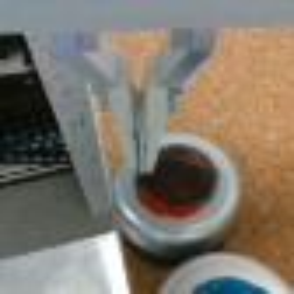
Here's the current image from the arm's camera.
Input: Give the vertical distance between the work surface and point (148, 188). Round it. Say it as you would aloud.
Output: Four centimetres.
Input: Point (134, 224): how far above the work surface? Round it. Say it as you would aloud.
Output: Four centimetres.
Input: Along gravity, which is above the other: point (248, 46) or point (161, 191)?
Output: Point (161, 191).
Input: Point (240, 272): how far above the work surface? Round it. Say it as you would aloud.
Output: Four centimetres.
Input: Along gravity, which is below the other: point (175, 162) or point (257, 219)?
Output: Point (257, 219).
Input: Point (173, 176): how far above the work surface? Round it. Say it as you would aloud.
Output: Four centimetres.
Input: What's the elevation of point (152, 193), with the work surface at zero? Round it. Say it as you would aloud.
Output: Four centimetres.
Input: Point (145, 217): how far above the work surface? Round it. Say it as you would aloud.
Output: Four centimetres.
